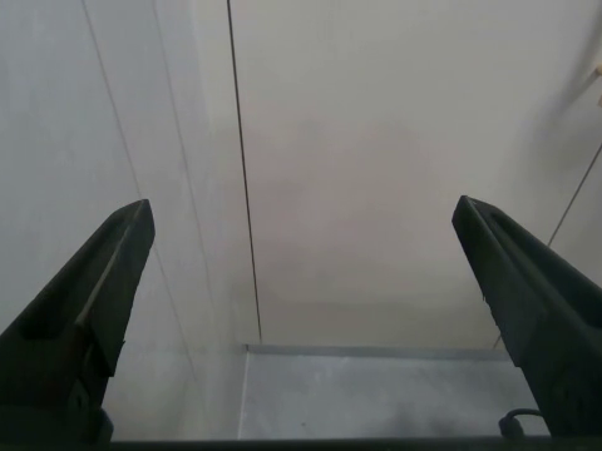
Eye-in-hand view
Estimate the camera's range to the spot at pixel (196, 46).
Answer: 413 millimetres
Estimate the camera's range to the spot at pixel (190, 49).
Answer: 397 millimetres
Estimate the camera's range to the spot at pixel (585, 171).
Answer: 522 millimetres
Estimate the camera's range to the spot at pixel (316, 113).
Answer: 461 millimetres
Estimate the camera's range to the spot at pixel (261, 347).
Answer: 795 millimetres
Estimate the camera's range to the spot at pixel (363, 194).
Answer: 530 millimetres
